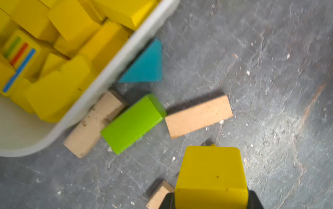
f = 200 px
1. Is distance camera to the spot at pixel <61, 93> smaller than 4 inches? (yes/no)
no
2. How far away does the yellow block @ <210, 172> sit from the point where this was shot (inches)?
roughly 3.4 inches
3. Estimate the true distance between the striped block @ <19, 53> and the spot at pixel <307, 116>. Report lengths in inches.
roughly 12.4 inches
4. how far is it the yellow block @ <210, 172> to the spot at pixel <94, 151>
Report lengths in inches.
roughly 7.8 inches
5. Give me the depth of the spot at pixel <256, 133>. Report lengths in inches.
roughly 8.7 inches
